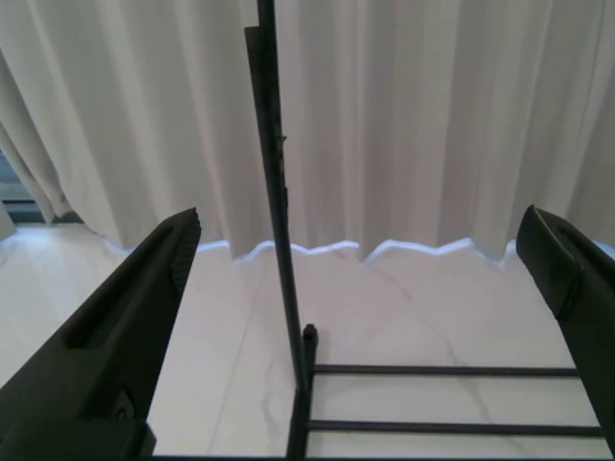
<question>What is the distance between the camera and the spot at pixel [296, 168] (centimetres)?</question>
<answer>Looks like 125.3cm.</answer>
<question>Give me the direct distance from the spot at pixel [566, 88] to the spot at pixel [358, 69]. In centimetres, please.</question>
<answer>It comes to 54.5cm.</answer>
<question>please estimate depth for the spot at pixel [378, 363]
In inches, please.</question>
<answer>It's 39.4in away.</answer>
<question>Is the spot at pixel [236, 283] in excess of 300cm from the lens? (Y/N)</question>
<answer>N.</answer>
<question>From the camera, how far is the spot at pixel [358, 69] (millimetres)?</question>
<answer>Close to 1079mm.</answer>
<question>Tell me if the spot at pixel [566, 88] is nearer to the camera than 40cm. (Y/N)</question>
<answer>N.</answer>
